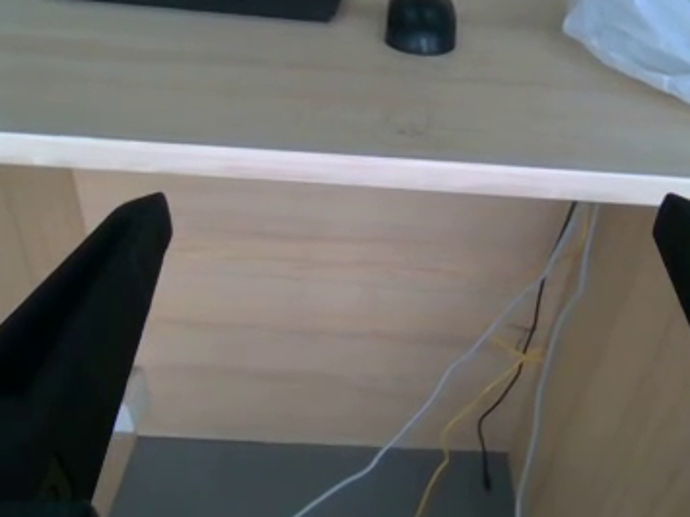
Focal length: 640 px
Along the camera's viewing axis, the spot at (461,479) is 1140 millimetres out.
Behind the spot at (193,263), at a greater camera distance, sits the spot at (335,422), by 235 millimetres.
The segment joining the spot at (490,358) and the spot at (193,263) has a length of 487 millimetres.
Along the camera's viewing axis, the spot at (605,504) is 780 millimetres out.
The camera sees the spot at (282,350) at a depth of 1061 millimetres.
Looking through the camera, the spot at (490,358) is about 1012 millimetres away.
